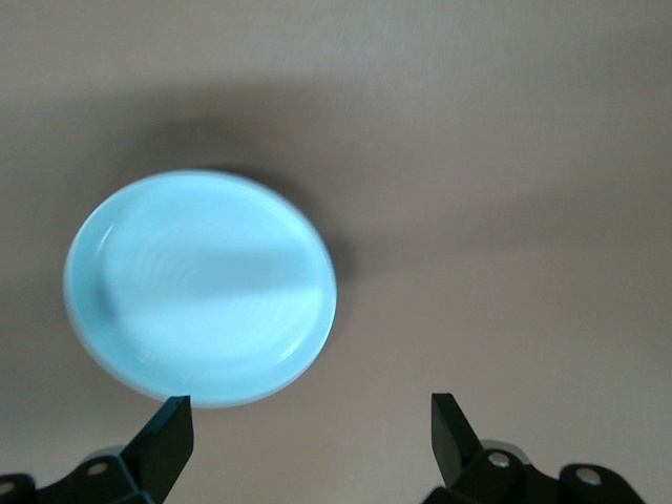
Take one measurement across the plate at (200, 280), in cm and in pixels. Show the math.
Real span ≈ 19.0 cm
Edge pixels: (65, 263), (334, 311)
Span in pixels = sqrt((334 - 65)^2 + (311 - 263)^2) = 273 px
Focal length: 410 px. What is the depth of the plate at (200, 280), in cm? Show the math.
Depth = focal length * real span / span in pixels = 410 * 19.0 / 273 = 28.5 cm
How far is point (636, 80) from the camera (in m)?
0.268
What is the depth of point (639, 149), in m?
0.286
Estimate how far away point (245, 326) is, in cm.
31.4
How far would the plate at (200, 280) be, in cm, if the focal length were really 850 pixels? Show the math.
Depth = focal length * real span / span in pixels = 850 * 19.0 / 273 = 59.2 cm
